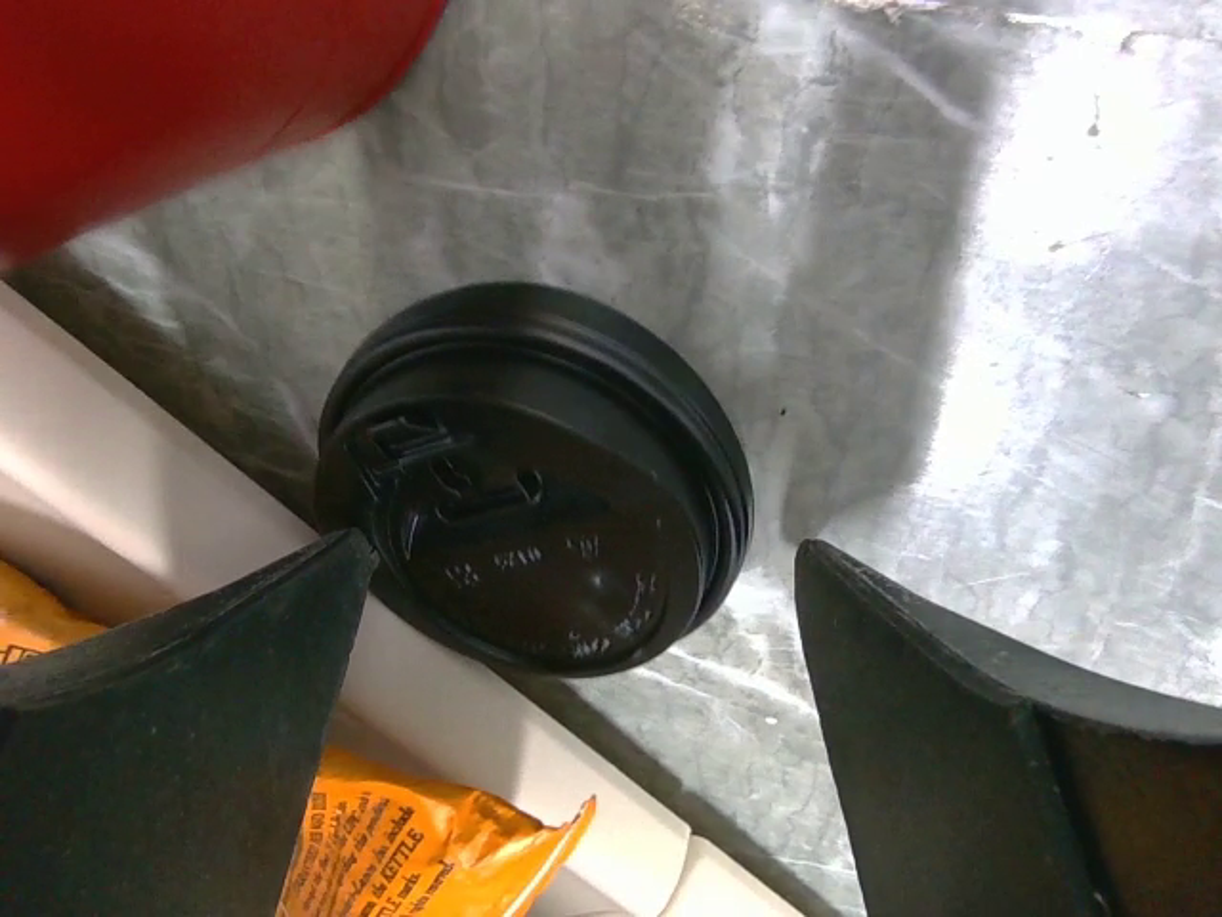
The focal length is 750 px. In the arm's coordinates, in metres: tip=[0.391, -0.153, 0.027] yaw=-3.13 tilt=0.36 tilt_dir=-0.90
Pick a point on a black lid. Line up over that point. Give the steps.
Black lid: at (535, 507)
Going straight down, the gripper lands at: (578, 552)
Error right in the picture ≈ -0.005 m
Error up in the picture ≈ 0.017 m
Picture right, in the arm's axes = (cos(yaw), sin(yaw)) = (cos(-3.13), sin(-3.13)) = (-1.000, -0.012)
Picture up, in the arm's axes = (-sin(yaw), cos(yaw)) = (0.012, -1.000)
Move = error right × picture right + error up × picture up = -0.005 × (-1.000, -0.012) + 0.017 × (0.012, -1.000) = (0.005, -0.017) m
Target = tip + move = (0.391, -0.153) + (0.005, -0.017) = (0.396, -0.170) m
Distance to move = √(0.005² + (-0.017)²) = 0.018 m
Lined up already (within 0.02 m)? 0.018 < 0.02, so yes
